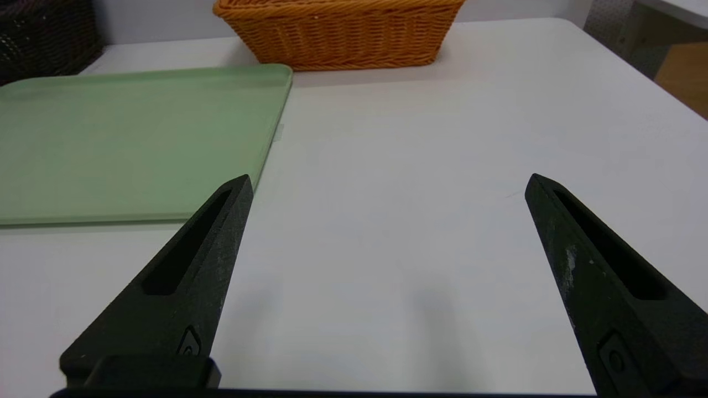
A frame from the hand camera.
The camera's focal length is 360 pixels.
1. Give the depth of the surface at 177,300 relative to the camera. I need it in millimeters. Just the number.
70
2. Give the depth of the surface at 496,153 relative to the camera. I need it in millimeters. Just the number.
308
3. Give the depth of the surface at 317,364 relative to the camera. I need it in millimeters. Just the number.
186
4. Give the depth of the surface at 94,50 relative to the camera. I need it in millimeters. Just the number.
541
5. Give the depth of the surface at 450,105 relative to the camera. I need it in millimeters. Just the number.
374
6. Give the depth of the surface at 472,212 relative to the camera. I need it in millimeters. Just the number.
259
